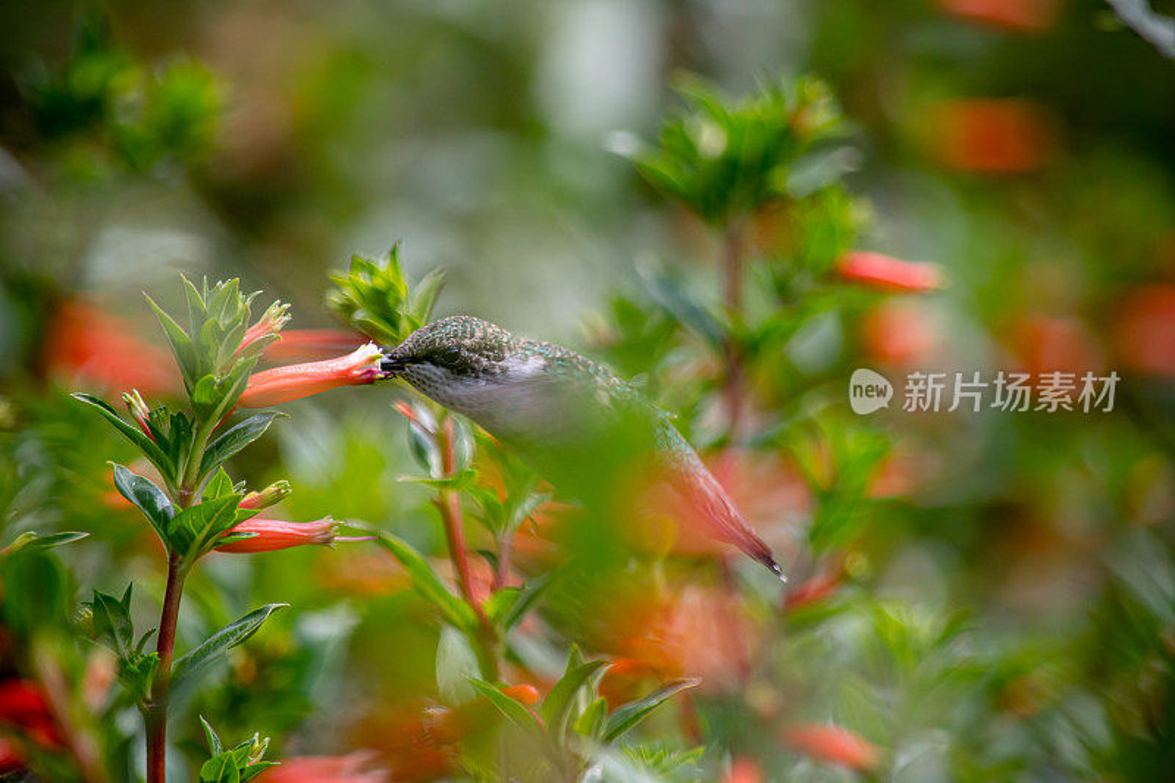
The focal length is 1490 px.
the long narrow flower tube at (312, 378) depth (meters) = 0.25
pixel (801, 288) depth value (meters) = 0.35
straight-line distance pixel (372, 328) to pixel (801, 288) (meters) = 0.12
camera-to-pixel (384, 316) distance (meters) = 0.27
